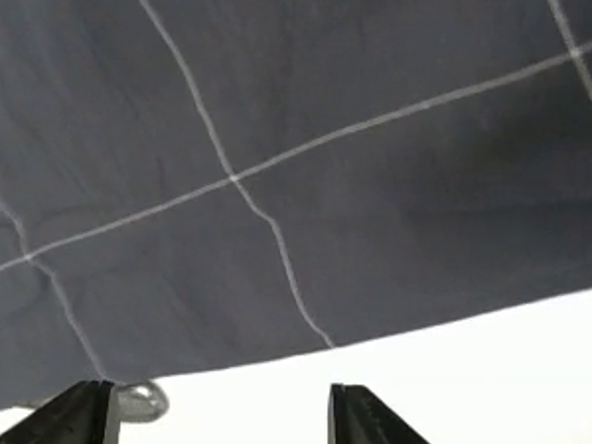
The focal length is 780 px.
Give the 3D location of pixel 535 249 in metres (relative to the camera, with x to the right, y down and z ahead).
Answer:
(0.057, 0.007, 0.189)

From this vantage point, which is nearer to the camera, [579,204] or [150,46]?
[579,204]

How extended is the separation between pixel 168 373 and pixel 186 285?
4.3cm

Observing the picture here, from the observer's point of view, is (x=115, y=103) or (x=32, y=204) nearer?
(x=115, y=103)

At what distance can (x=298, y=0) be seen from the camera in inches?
7.38

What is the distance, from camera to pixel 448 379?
237 mm

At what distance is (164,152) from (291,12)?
0.205 ft

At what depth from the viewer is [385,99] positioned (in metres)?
0.19

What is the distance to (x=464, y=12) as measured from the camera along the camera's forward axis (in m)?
0.17

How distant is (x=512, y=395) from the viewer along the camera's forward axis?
0.755ft

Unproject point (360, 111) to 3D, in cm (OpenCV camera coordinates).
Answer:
(1.5, -2.6, 19.4)

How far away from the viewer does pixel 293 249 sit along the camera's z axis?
0.23m

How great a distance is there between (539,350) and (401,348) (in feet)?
0.13

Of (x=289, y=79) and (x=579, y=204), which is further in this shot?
(x=289, y=79)

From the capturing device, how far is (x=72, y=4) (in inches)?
8.39

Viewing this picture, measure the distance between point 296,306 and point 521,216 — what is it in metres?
0.08

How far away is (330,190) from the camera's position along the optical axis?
21.0 cm

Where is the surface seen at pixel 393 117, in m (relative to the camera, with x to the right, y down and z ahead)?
(0.023, -0.024, 0.189)

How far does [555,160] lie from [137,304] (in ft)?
0.49

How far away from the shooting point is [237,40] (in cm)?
20.0

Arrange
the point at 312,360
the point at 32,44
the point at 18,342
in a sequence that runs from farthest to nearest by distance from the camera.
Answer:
1. the point at 18,342
2. the point at 312,360
3. the point at 32,44

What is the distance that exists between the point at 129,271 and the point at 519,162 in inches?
5.37

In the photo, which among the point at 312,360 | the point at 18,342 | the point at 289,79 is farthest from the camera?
the point at 18,342
